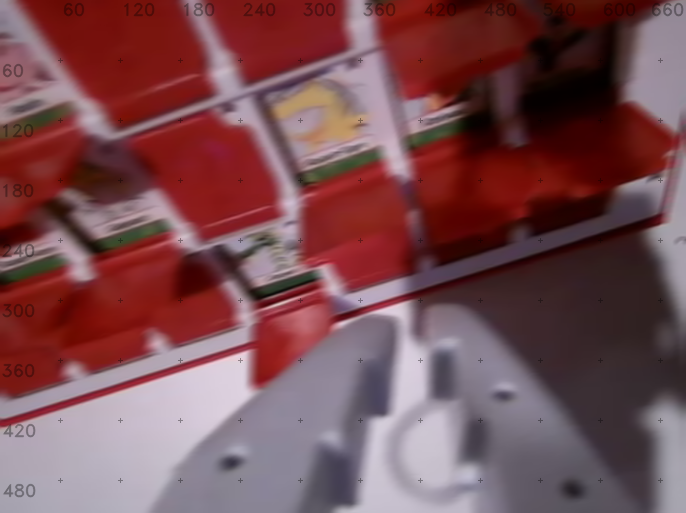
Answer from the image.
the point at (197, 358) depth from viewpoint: 183 millimetres
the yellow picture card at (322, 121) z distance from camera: 133 millimetres
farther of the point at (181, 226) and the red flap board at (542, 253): the red flap board at (542, 253)
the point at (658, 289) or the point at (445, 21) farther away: the point at (658, 289)
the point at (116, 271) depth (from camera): 146 millimetres
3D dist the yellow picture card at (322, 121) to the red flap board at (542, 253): 89 millimetres
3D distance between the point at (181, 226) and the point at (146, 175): 18 millimetres
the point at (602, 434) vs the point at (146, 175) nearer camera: the point at (146, 175)
